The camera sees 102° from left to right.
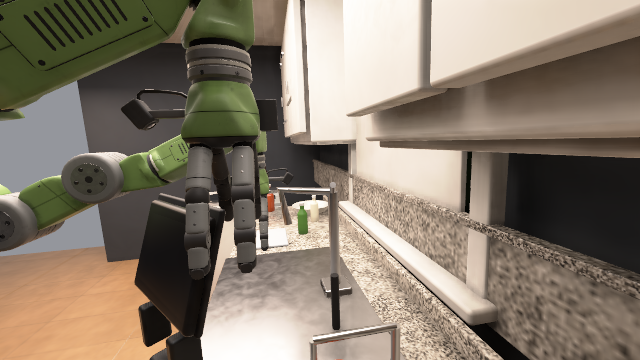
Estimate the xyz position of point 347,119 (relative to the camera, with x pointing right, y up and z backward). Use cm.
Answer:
(19.3, 42.5, -185.0)

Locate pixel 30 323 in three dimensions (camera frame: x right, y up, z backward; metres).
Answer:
(-2.499, -1.239, -2.272)

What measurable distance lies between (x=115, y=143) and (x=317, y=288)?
3.520m

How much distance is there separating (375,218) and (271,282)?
2.616ft

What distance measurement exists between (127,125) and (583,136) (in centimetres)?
405.9

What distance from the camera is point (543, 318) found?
0.620 metres

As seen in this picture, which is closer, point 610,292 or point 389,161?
point 610,292

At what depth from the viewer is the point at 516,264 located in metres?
0.681

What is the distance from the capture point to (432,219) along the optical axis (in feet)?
3.375

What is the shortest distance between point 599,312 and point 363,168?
1.339 meters

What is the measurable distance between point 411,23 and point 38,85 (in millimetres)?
420

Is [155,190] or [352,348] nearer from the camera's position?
[352,348]

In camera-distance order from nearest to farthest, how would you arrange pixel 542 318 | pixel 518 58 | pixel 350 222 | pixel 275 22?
pixel 518 58 < pixel 542 318 < pixel 350 222 < pixel 275 22

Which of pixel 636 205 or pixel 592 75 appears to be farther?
pixel 636 205

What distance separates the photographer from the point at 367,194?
1.713m

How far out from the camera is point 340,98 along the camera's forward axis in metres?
1.821

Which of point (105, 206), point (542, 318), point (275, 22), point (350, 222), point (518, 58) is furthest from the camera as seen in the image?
point (105, 206)

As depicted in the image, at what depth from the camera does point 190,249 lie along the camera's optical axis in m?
0.204

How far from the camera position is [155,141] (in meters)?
3.351

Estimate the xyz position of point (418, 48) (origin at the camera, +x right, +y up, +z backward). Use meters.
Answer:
(0.137, 0.183, -0.367)

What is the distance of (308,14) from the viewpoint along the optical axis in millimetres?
1707

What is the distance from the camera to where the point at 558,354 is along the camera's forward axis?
592 mm

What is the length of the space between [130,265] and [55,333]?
1.223 m
